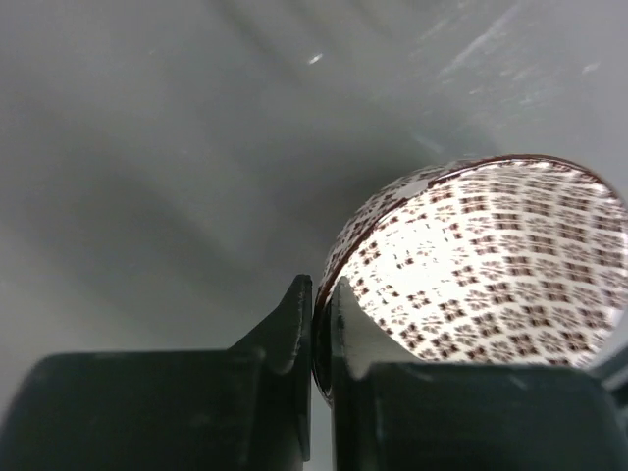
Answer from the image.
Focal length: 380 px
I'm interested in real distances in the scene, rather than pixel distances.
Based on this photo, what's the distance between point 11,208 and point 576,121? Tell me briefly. Roughly 0.259 meters in a straight line.
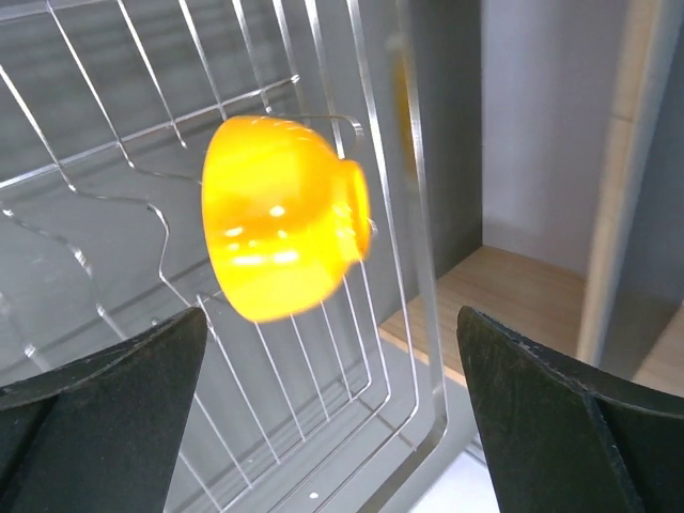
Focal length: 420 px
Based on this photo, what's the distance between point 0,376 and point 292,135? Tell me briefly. Roughly 0.216 meters in a straight line.
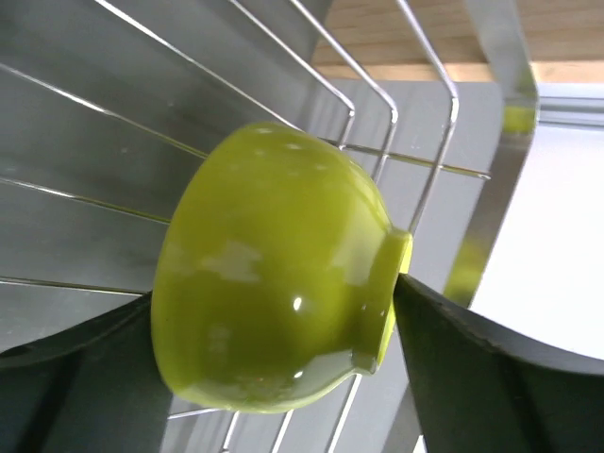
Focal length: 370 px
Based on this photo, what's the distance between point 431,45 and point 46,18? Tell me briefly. Roughly 0.137 meters in a straight line.
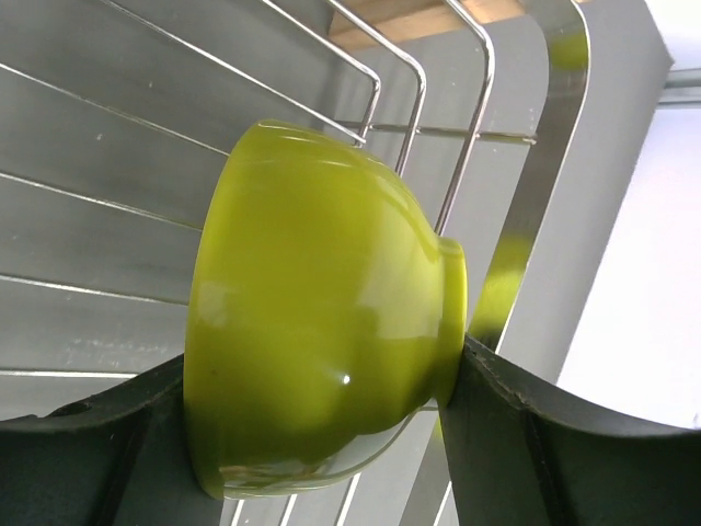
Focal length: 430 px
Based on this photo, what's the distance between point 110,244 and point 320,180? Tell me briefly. Roughly 0.117 meters in a straight line.
